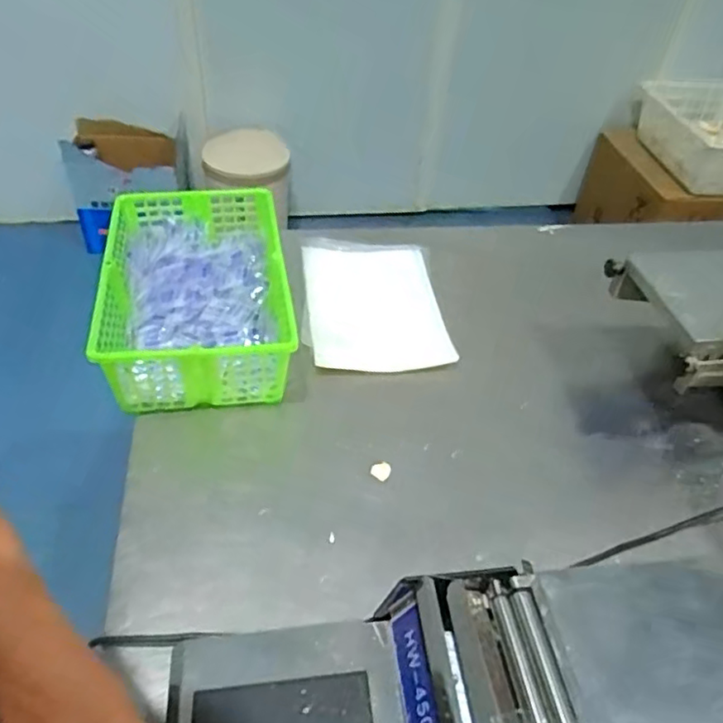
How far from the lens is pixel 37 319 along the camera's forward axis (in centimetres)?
211.0

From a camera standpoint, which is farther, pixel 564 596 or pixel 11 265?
pixel 11 265

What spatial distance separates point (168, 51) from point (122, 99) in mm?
227

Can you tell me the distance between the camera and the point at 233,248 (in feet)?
2.783

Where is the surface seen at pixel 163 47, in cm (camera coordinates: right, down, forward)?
(-58.0, -91.9, 178.6)

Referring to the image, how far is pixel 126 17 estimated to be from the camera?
1754mm

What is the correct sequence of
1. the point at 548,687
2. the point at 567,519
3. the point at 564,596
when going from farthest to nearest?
the point at 567,519, the point at 564,596, the point at 548,687

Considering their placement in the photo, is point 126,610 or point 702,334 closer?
point 126,610

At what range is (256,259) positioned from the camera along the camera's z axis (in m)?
0.856

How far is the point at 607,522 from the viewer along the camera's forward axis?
630 millimetres

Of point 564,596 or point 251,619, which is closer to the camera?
point 564,596

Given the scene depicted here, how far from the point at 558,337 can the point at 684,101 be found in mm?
1902

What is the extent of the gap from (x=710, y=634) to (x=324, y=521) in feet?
1.112

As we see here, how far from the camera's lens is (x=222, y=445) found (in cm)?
66.6

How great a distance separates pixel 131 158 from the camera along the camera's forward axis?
6.379 ft

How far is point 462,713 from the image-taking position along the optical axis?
403 mm

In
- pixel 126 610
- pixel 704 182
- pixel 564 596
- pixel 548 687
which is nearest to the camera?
pixel 548 687

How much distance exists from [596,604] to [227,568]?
324 millimetres

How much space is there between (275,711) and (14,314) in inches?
82.10

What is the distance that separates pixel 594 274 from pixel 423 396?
1.205 feet

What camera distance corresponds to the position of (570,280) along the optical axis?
916 millimetres

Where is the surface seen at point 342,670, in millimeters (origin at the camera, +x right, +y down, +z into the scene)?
(-14, 228, 451)

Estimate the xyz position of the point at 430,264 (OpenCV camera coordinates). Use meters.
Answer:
(0.107, -0.151, 0.948)
